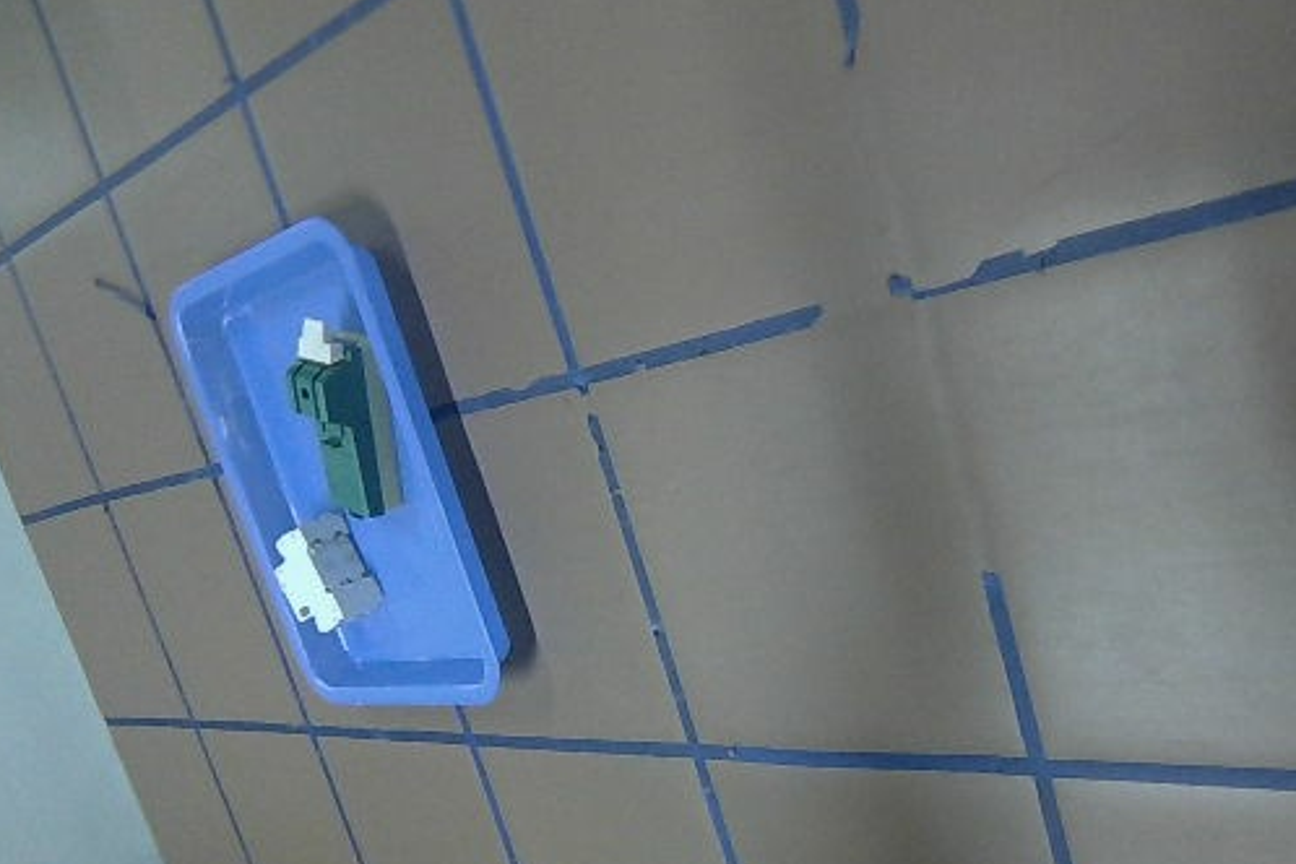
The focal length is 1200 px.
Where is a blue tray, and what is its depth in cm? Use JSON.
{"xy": [433, 644], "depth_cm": 87.8}
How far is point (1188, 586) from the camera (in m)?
0.510
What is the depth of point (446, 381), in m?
0.768
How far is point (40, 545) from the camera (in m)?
1.289
